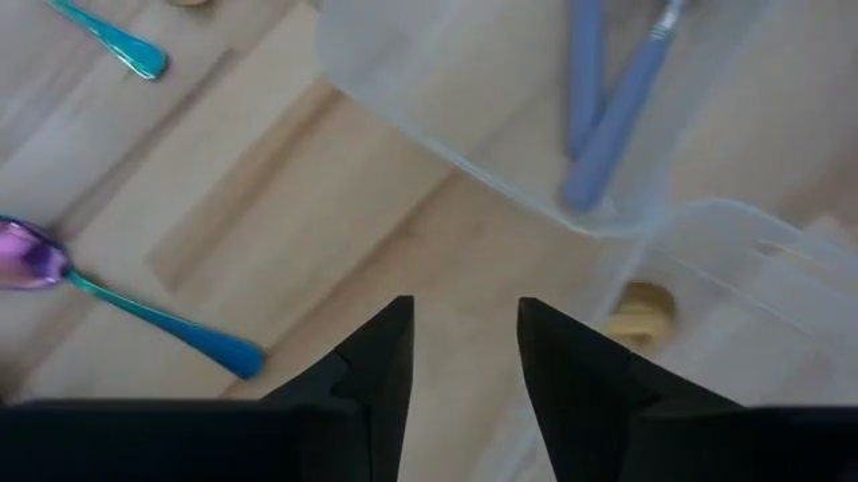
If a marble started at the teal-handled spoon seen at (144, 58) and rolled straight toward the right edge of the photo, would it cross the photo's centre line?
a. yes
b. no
a
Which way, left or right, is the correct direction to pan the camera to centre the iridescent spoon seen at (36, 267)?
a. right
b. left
b
